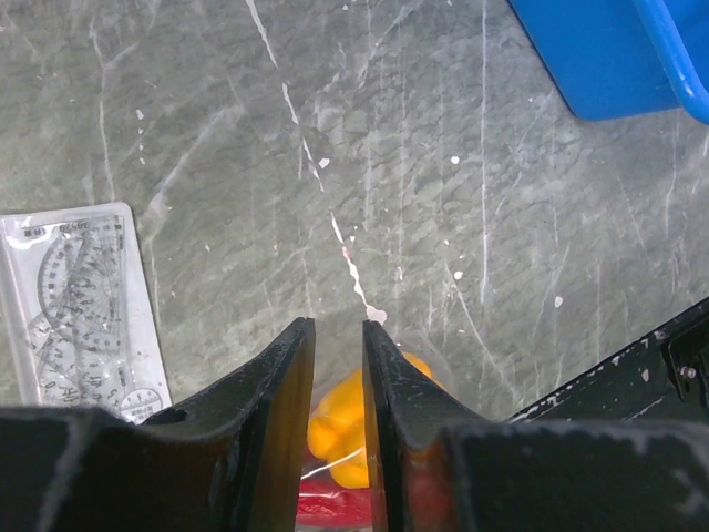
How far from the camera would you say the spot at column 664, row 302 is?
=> 47.5 cm.
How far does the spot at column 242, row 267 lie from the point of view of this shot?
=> 33.8 cm.
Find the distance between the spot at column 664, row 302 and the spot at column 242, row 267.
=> 41.5 cm.
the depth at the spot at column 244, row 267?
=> 33.9 cm.
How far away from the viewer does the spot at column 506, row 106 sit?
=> 41.4 cm.
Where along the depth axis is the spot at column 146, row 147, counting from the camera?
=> 31.8 cm.
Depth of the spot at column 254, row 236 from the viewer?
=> 34.1 cm.
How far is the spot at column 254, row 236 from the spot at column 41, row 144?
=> 14.3 cm.
